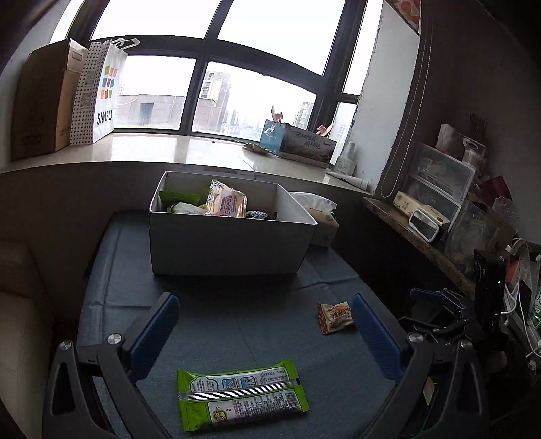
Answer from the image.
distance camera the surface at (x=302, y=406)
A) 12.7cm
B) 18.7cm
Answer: B) 18.7cm
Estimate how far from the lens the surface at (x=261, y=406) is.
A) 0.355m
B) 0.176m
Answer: B) 0.176m
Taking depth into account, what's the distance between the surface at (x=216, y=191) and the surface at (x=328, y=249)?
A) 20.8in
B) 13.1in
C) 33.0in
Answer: B) 13.1in
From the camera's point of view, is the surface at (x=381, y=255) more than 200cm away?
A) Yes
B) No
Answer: B) No
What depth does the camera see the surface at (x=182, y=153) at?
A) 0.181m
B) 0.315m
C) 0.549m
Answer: C) 0.549m
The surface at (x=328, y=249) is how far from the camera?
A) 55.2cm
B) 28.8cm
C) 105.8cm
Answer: A) 55.2cm
